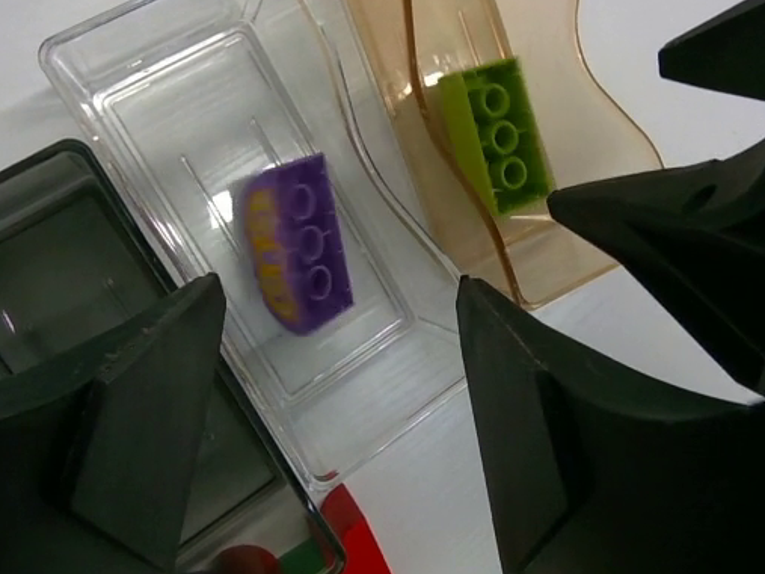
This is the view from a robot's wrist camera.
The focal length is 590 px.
How far away from the viewer does the purple brick sit?
a: 33 inches b: 17 inches c: 9 inches d: 5 inches
c
What distance separates the dark grey bin at (12, 246) from the purple brick at (302, 243)?
a: 2 inches b: 9 inches c: 4 inches
c
Tell me if the purple brick would slide into a 2 inches opening without touching the sides.
a: No b: Yes
b
